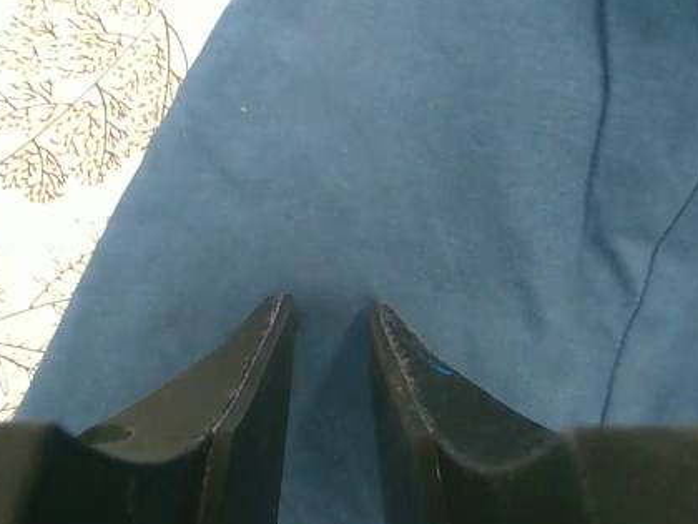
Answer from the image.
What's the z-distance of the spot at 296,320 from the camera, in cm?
about 14.9 cm

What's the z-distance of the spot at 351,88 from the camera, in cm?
about 14.7 cm

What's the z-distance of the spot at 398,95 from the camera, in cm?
about 14.7 cm

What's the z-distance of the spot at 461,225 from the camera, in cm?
about 14.9 cm

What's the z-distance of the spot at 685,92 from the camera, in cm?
about 15.2 cm

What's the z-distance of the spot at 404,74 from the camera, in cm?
about 14.8 cm

